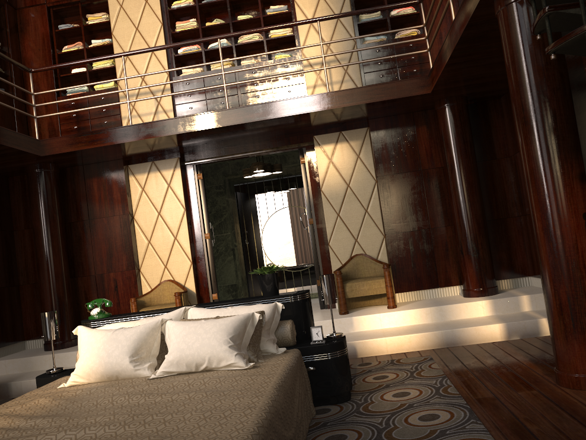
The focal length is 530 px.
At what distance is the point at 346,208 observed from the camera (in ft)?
18.3

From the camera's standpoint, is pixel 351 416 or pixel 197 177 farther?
pixel 197 177

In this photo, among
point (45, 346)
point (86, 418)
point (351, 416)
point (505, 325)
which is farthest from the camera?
point (45, 346)

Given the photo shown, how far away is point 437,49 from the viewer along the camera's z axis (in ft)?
18.4

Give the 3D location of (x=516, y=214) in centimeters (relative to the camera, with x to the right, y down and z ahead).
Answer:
(225, -5, 531)

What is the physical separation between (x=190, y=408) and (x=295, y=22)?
399cm

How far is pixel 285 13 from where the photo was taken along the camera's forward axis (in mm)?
5923

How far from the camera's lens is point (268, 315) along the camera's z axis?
122 inches

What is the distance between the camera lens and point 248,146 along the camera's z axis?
5864 millimetres

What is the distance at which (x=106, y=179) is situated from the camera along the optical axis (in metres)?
5.78

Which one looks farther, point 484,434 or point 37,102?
point 37,102

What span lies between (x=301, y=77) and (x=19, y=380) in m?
4.06

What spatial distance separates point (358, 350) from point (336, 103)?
2.24 m

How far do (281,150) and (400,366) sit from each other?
2.87 metres

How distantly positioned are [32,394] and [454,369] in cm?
257

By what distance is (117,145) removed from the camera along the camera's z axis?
5.18 meters

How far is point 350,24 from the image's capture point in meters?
5.68

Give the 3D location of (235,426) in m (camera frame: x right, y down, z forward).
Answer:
(-0.19, 0.68, 1.72)

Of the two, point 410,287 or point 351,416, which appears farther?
point 410,287

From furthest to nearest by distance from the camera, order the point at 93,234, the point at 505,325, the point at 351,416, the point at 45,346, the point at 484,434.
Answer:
the point at 93,234 > the point at 45,346 > the point at 505,325 > the point at 351,416 > the point at 484,434

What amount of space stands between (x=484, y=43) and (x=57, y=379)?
11.9 feet

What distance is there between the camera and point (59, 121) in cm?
604

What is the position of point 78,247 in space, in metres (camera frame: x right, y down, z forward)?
(-2.35, 0.30, 5.78)
